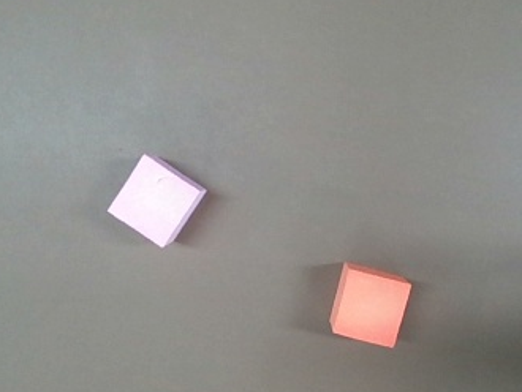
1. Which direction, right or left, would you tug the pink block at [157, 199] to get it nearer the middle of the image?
right
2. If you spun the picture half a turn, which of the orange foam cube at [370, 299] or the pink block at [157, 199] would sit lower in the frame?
the pink block
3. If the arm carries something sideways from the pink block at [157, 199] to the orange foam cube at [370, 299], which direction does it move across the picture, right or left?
right
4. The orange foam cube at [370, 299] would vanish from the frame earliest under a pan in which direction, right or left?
left
